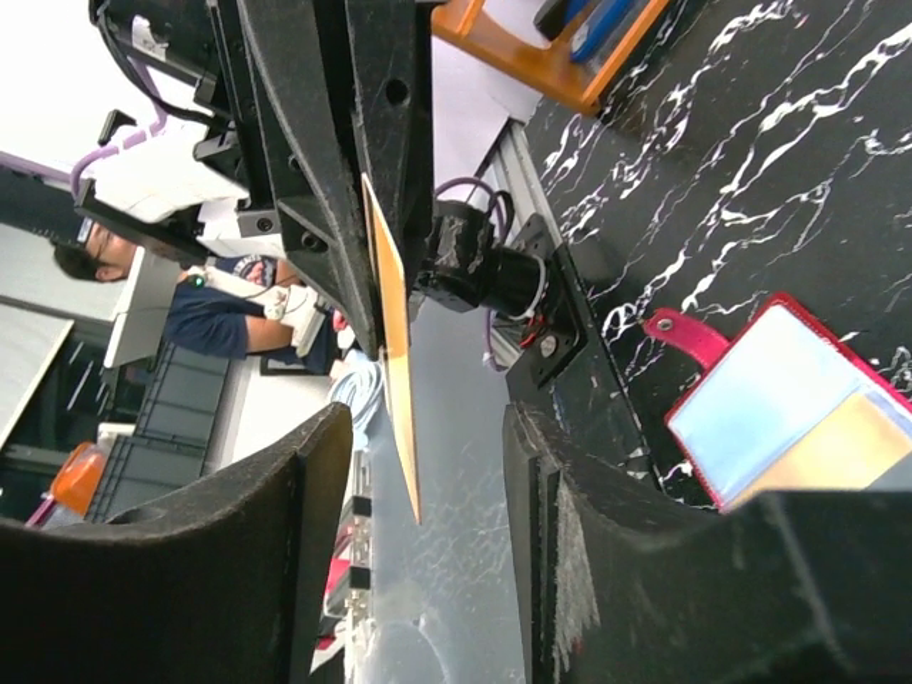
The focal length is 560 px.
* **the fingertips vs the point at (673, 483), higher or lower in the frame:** Higher.
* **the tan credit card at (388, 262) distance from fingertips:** 0.04 metres.
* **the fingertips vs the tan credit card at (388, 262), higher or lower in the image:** Lower.
